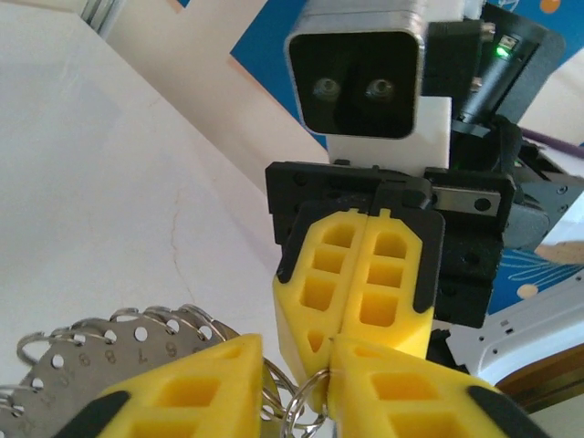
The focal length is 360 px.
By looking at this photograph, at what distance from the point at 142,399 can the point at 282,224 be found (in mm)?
115

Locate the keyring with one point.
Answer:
[91,356]

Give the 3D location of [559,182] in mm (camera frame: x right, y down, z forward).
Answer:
(169, -22, 225)

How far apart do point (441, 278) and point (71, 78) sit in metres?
0.56

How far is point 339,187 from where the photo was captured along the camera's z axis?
0.15 meters

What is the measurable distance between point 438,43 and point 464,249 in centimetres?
8.3

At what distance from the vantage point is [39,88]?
449 mm

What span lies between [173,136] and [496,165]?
1.664 feet

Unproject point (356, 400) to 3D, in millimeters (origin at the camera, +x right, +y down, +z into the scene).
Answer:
(11, 31, 61)

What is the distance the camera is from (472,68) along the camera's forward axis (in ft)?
0.37

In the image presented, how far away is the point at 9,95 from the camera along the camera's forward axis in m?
0.41

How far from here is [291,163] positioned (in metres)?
0.16

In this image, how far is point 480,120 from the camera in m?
0.20

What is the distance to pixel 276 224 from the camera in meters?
0.17

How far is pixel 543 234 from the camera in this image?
22.3 cm

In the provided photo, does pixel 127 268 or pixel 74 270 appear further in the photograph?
pixel 127 268

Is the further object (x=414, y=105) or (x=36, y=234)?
(x=36, y=234)

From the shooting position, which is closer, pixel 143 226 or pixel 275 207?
pixel 275 207
